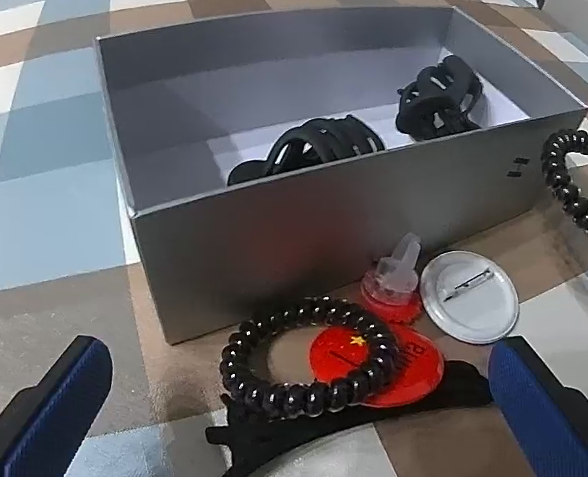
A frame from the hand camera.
Report the depth value at the point at <566, 433>.
a. 7 cm b. 4 cm c. 2 cm
Answer: a
What distance is the point at <505, 58> from the camera at?
a. 5 cm b. 19 cm c. 9 cm
Answer: b
Which has more distance from the camera: the point at <502, 392> or the point at <50, 418>?
a. the point at <502, 392> b. the point at <50, 418>
Answer: a
The point at <138, 216> — depth?
a. 42 cm b. 16 cm c. 26 cm d. 10 cm
Answer: d
Depth-wise, the point at <76, 168> or the point at <421, 234>: which comes first?
a. the point at <421, 234> b. the point at <76, 168>
Answer: a
The point at <76, 168> is how far from the point at <421, 234>?
a. 10 cm b. 16 cm
Answer: b
